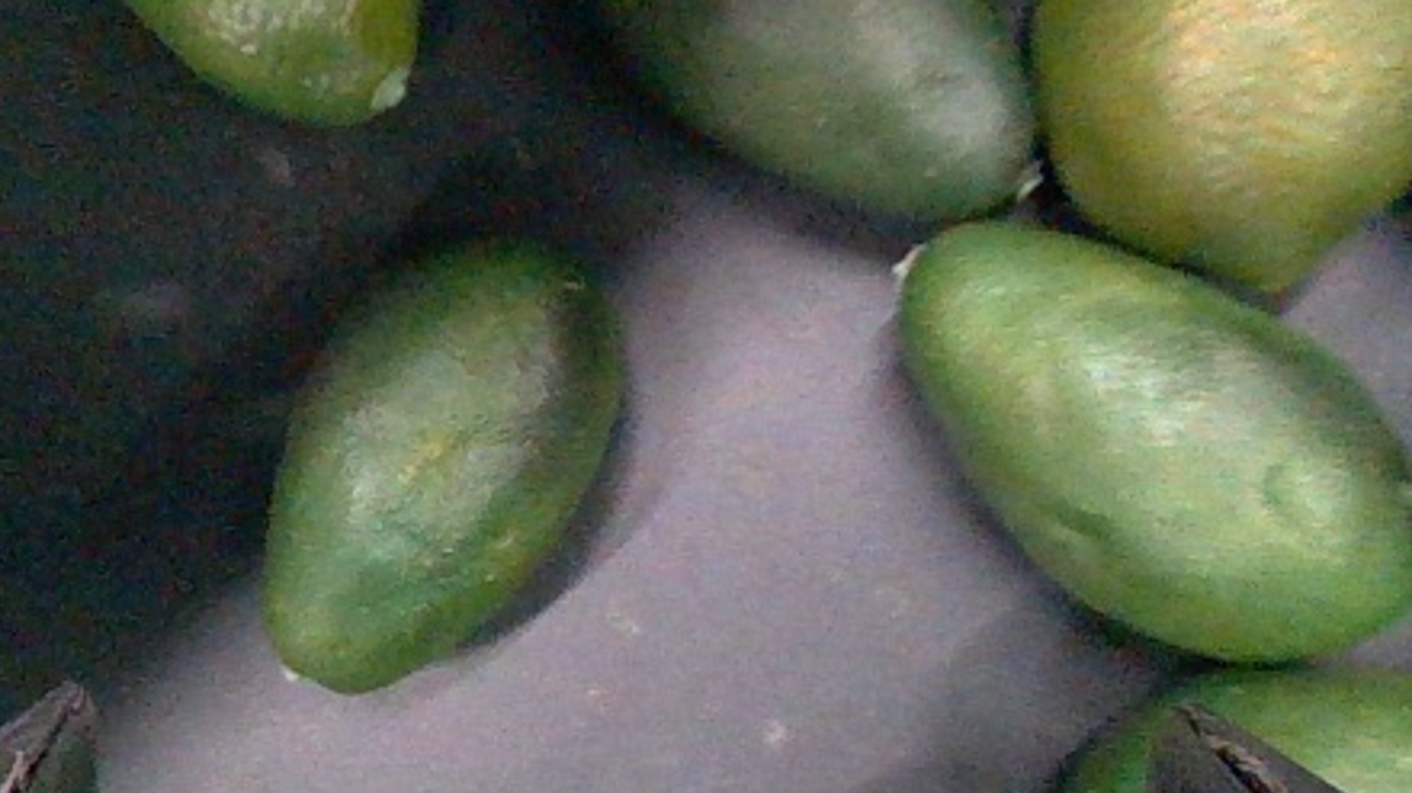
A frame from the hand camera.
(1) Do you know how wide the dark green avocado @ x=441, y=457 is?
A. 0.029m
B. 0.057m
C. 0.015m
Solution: B. 0.057m
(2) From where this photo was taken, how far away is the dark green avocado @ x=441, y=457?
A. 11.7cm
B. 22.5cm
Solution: B. 22.5cm
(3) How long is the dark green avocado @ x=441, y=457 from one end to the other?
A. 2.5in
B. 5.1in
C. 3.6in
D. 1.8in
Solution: C. 3.6in
